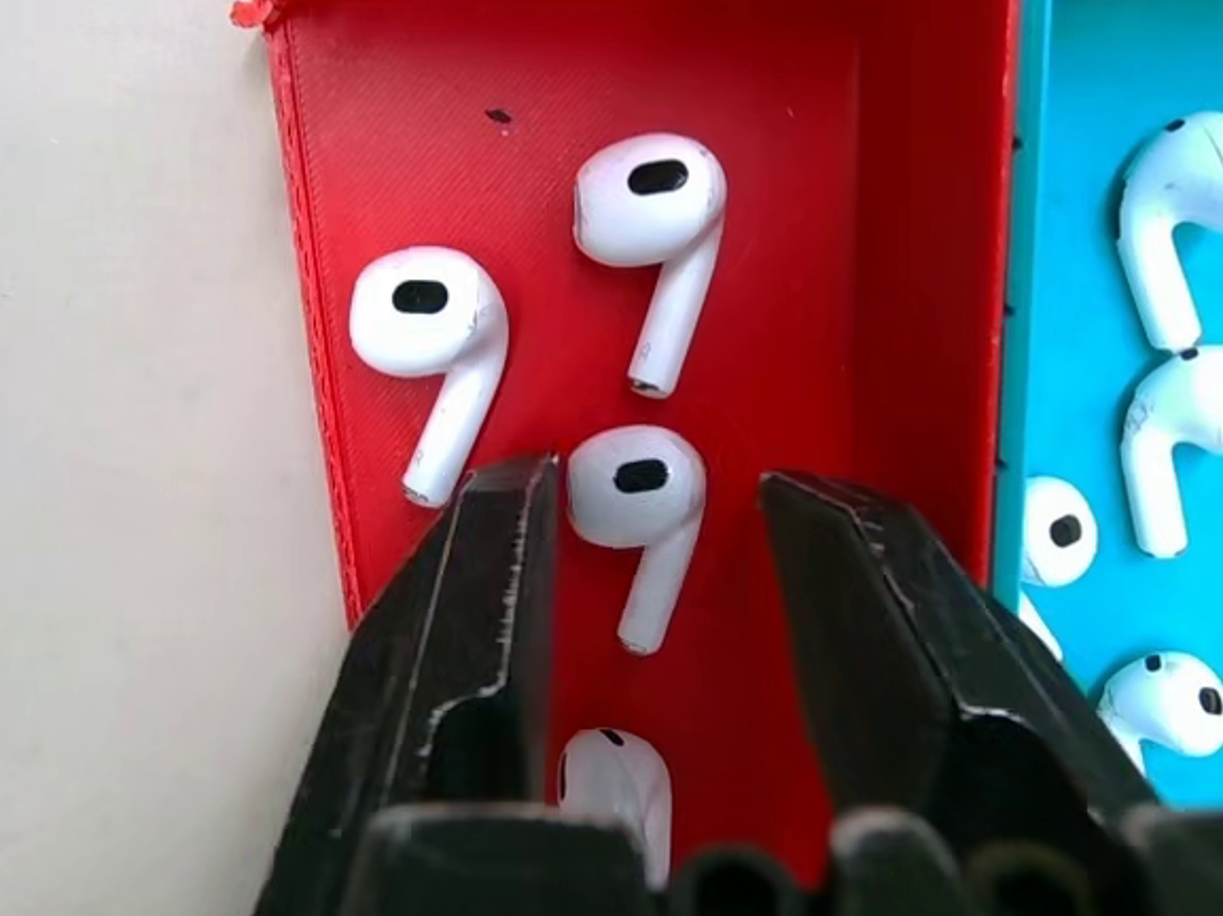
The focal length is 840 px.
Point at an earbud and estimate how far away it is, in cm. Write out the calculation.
Position in the image: (427, 310)
Opposite edges: (401, 251), (472, 449)
Apparent size = √((472 - 401)² + (449 - 251)²) = 210 px
True size ≈ 2.5 cm
Depth = focal length × true size / apparent size = 840 × 2.5 / 210 = 10.0 cm
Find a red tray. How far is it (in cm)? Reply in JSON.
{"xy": [840, 62], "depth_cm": 10.2}
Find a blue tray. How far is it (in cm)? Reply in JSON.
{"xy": [1151, 26], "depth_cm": 10.9}
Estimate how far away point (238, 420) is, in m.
0.106
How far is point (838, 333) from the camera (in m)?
0.111
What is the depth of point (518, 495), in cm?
8.4
